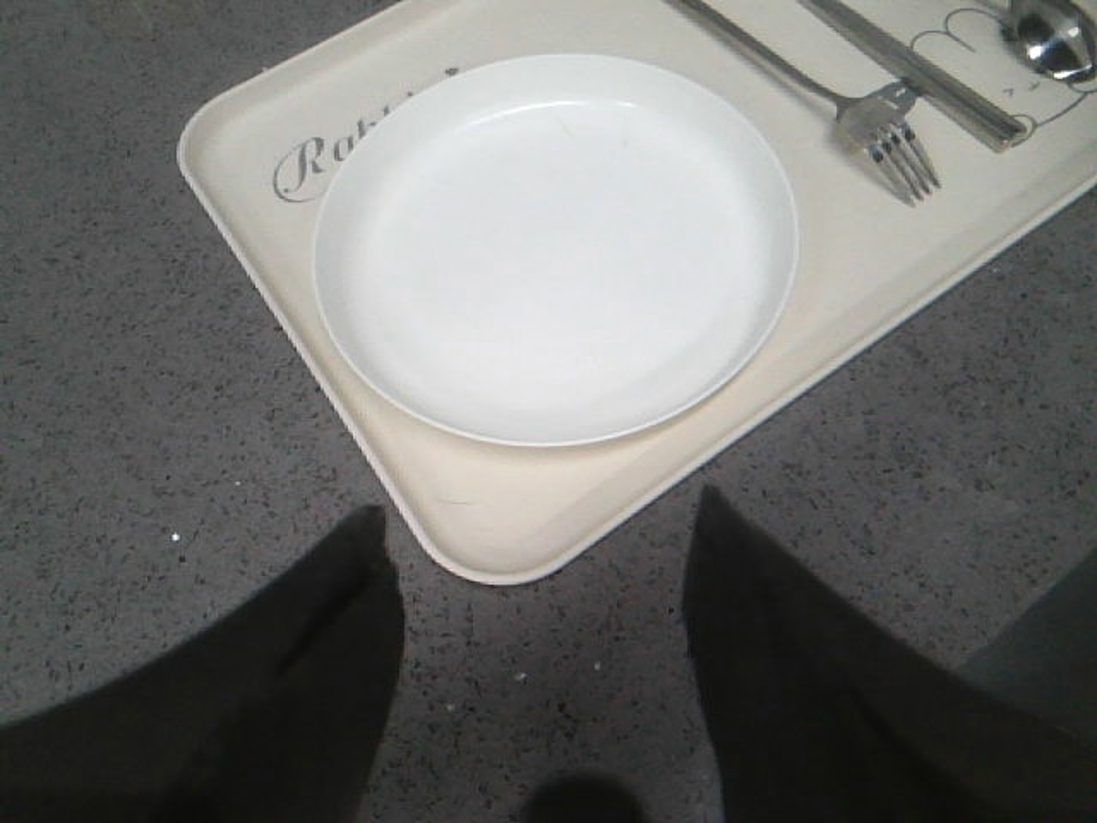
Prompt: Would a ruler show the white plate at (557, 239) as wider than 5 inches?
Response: yes

